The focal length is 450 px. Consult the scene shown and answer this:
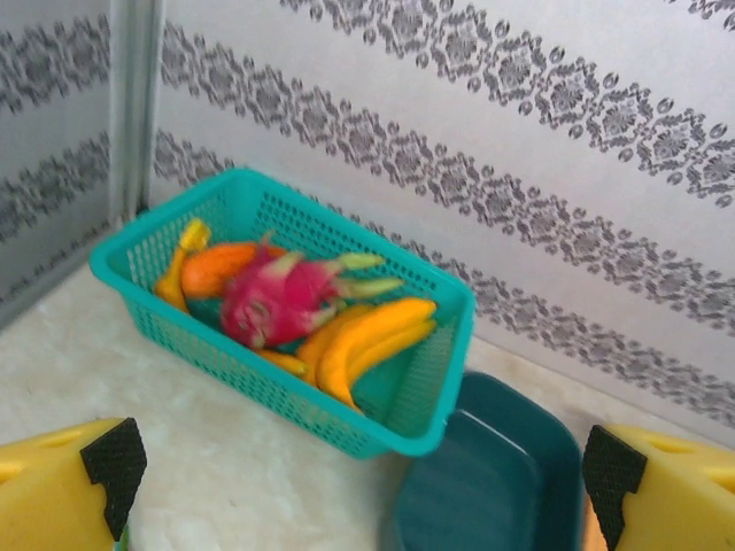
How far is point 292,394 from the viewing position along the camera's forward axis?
0.398 m

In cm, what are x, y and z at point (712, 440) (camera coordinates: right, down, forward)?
(54.1, 24.7, 68.5)

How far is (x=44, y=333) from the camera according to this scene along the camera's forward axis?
0.443m

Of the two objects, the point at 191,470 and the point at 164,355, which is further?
the point at 164,355

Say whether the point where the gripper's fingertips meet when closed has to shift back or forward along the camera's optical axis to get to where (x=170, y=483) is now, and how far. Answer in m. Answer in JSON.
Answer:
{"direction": "forward", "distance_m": 0.290}

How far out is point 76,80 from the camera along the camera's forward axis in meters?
0.467

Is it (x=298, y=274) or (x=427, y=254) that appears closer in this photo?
(x=298, y=274)

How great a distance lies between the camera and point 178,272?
489 millimetres

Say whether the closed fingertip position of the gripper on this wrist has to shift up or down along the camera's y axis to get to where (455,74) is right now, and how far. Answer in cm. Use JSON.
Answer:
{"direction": "up", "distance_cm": 25.0}

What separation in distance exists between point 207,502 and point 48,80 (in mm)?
424

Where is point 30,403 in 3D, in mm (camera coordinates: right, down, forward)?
(-289, 109, 392)

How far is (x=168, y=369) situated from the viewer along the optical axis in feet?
1.514

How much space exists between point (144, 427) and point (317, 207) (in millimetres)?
316

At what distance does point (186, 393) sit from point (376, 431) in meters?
0.203

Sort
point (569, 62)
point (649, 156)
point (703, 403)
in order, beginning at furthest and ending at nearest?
point (703, 403)
point (649, 156)
point (569, 62)

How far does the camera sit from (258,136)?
56.1cm

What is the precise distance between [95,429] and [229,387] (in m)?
0.406

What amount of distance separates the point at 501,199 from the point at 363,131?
18.3cm

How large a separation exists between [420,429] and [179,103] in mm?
476

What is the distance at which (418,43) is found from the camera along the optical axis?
46.2 cm

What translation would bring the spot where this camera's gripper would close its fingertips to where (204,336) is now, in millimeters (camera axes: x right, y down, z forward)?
(-132, 14, 288)

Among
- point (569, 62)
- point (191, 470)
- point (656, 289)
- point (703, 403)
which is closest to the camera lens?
point (191, 470)

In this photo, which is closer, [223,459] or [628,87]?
[223,459]

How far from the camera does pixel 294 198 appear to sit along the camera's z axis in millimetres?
580

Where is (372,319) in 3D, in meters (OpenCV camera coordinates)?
(0.014, 0.046, 0.512)

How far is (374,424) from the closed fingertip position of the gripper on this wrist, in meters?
0.293

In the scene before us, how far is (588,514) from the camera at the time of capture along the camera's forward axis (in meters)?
0.431
